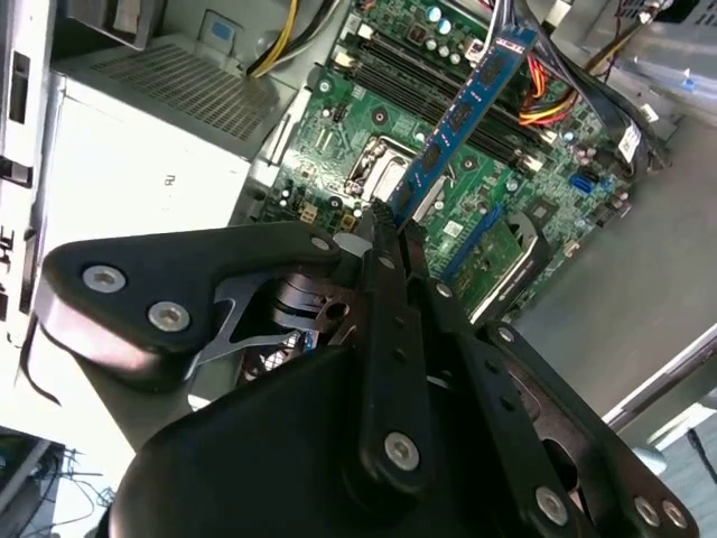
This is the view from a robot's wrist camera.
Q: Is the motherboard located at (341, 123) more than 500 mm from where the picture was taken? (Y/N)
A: N
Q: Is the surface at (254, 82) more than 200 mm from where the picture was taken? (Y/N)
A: Y
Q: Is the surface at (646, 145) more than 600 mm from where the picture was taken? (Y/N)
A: N
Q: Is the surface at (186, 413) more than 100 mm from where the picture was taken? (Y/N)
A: N
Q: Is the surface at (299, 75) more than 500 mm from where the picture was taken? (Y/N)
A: N
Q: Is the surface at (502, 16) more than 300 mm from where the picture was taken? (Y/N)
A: N
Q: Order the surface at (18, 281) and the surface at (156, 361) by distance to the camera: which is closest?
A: Should be the surface at (156, 361).
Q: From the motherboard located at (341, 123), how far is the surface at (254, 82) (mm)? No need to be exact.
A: 66 mm or so.
